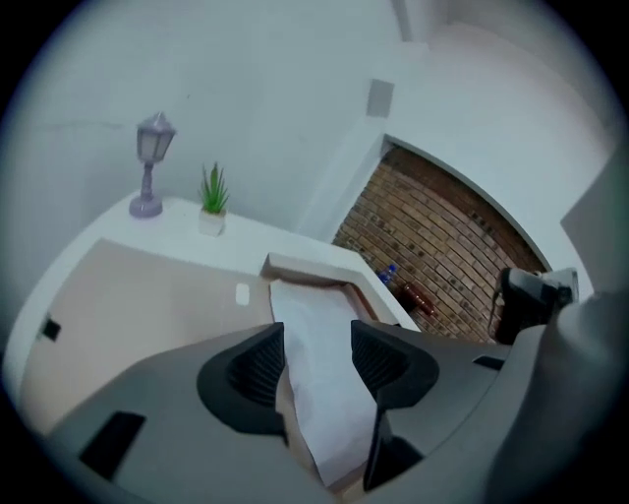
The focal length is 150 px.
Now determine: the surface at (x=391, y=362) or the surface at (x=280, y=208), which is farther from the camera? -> the surface at (x=280, y=208)
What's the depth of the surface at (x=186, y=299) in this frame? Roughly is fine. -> 147 millimetres
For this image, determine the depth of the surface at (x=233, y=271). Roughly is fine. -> 227 millimetres
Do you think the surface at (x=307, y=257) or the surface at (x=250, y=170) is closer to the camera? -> the surface at (x=307, y=257)
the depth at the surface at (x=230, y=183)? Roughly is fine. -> 481 millimetres
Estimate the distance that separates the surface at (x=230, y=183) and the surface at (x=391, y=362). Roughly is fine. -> 630 millimetres
